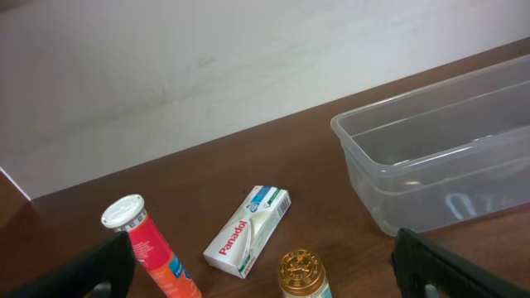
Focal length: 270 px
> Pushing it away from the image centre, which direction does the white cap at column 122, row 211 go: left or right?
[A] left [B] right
A
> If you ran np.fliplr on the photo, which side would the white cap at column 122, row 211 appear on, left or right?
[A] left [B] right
B
